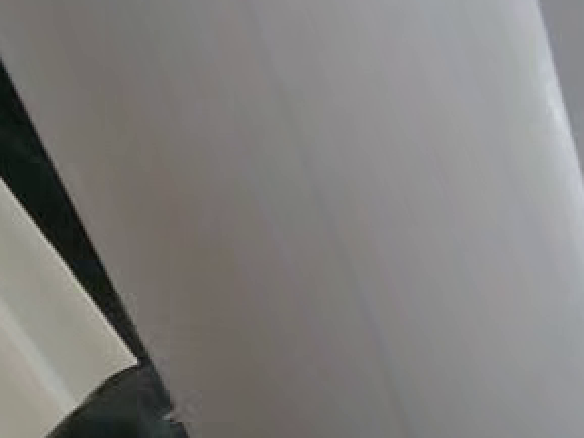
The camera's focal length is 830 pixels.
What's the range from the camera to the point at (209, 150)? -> 0.058 m
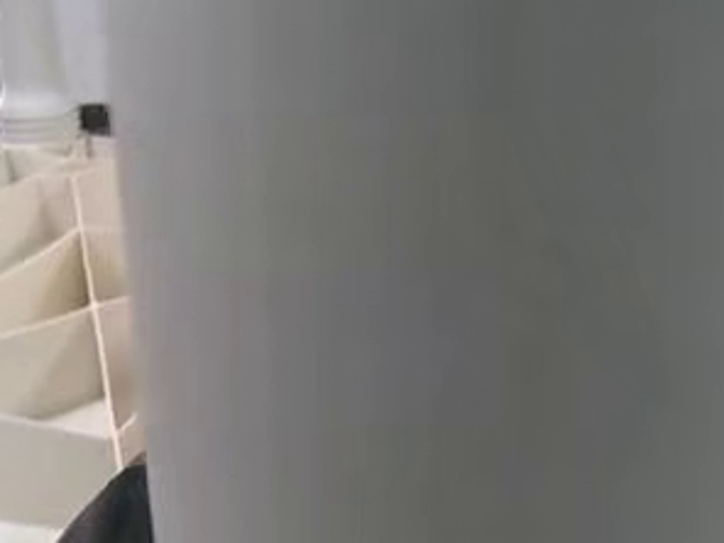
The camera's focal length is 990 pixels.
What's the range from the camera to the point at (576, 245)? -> 0.045 m
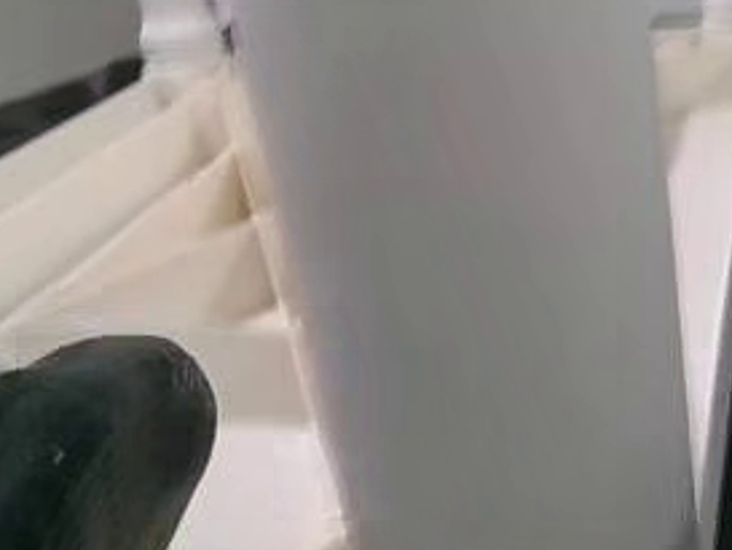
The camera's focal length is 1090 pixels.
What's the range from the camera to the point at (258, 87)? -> 0.074 m
